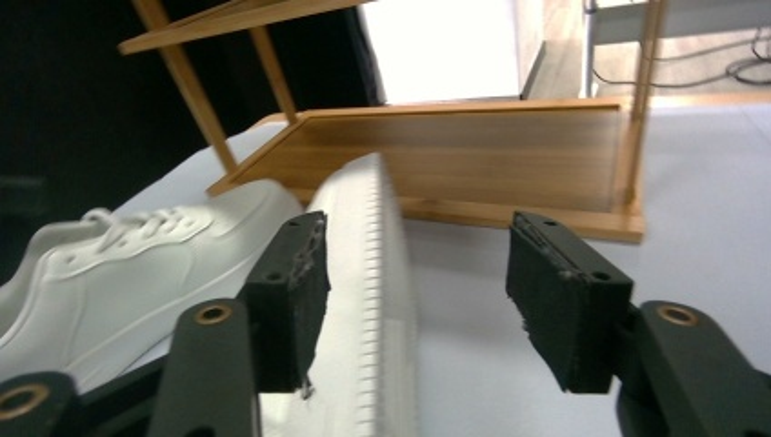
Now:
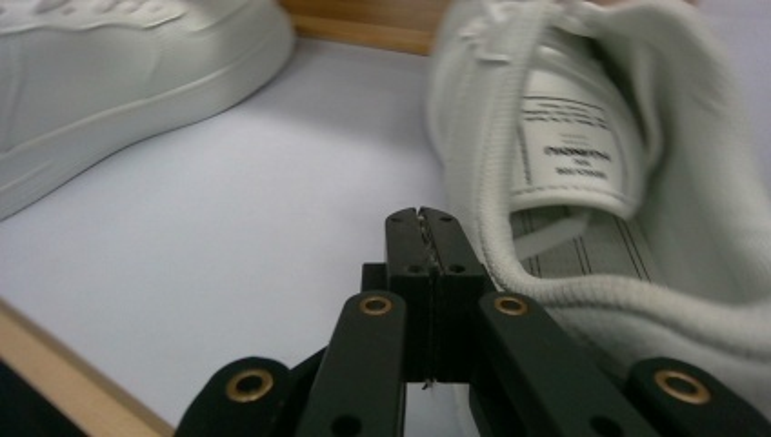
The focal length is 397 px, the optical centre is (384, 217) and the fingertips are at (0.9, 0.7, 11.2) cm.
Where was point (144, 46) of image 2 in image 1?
[181, 256]
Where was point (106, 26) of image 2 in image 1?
[151, 248]
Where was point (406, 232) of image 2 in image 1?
out of view
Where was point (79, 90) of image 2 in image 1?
[128, 303]
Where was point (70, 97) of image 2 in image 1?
[120, 310]
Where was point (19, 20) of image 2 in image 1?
[85, 262]
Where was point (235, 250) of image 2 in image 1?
out of view
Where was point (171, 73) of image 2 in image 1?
[203, 272]
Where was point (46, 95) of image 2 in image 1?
[101, 314]
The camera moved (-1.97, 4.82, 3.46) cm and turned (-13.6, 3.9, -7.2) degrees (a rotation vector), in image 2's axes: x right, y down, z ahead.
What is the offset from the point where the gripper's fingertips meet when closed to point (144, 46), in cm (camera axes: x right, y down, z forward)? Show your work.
Same point in image 1: (181, 256)
Lens distortion: small
With the camera's turn undone = (181, 256) rotated by (13.6, -3.9, 7.2) degrees = (145, 132)
Shift in y = 132 − 46 = 86 px
Pixels from centre = 132 − 217 = -85 px
Depth = (focal length × move down − pixels from centre × move ahead) / shift = (397 × 4.82 − (-85) × 3.46) / 86 = (1913.54 − (-294.1)) / 86 = 2207.64 / 86 = 25.7 cm
Right of the camera ≈ -15.8 cm
Down from the camera ≈ -11.2 cm
From the fingertips = (right, down, depth) − fingertips = (-15.8, -11.2, 25.7) − (0.9, 0.7, 11.2) = (-16.7, -11.9, 14.5) cm
Between the fingers? no
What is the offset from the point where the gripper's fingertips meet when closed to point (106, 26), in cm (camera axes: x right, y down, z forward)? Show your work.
Same point in image 1: (151, 248)
Lens distortion: small
With the camera's turn undone = (151, 248) rotated by (13.6, -3.9, 7.2) degrees = (112, 119)
Shift in y = 119 − 26 = 93 px
Pixels from centre = 119 − 217 = -98 px
Depth = (focal length × move down − pixels from centre × move ahead) / shift = (397 × 4.82 − (-98) × 3.46) / 93 = (1913.54 − (-339.08)) / 93 = 2252.62 / 93 = 24.2 cm
Right of the camera ≈ -17.2 cm
Down from the camera ≈ -11.8 cm
From the fingertips = (right, down, depth) − fingertips = (-17.2, -11.8, 24.2) − (0.9, 0.7, 11.2) = (-18.1, -12.5, 13.0) cm
Between the fingers? no
